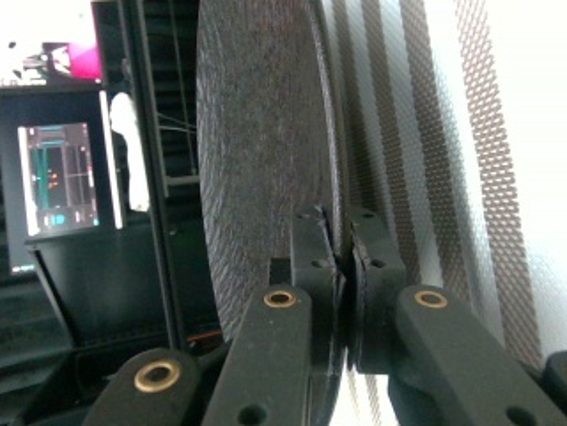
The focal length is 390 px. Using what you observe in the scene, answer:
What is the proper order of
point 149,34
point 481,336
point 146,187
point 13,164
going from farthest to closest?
1. point 149,34
2. point 13,164
3. point 146,187
4. point 481,336

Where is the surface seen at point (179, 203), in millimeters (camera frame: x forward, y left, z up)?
(1419, 377, 36)

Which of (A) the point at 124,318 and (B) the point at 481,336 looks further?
(A) the point at 124,318

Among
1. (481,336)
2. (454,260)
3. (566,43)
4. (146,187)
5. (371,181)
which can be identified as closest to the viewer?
(481,336)

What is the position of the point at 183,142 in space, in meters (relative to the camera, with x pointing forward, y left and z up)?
(1.633, 0.419, 0.294)

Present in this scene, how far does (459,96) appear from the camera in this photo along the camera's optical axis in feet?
0.367

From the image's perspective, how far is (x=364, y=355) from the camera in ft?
0.263

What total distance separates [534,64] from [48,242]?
1.372 metres

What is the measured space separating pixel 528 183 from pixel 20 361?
6.430 ft

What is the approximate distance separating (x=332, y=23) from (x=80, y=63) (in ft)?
4.921

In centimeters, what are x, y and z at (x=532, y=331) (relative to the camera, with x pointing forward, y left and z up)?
(10.0, -6.7, -3.2)

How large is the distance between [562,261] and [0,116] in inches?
64.69

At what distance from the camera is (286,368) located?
5.5 cm

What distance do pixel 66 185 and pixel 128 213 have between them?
225mm

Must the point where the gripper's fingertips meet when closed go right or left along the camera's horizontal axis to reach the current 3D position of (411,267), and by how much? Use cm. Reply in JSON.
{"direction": "right", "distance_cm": 3.5}

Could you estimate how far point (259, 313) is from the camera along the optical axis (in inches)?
2.71

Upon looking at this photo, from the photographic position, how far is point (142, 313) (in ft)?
4.488

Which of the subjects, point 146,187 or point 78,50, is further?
point 78,50

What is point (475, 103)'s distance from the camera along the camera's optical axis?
0.350 ft

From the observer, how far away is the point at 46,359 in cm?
160.1

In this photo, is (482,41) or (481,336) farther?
(482,41)

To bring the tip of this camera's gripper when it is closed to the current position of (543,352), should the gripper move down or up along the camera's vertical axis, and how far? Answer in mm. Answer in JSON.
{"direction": "down", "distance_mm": 29}

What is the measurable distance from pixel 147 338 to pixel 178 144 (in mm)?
772

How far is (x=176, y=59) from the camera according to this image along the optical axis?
167.8 cm

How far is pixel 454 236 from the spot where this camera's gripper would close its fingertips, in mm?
43

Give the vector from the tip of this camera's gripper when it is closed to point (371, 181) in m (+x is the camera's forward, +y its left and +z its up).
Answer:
(0.051, -0.024, 0.021)

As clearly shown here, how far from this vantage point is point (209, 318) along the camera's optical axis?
4.693 ft
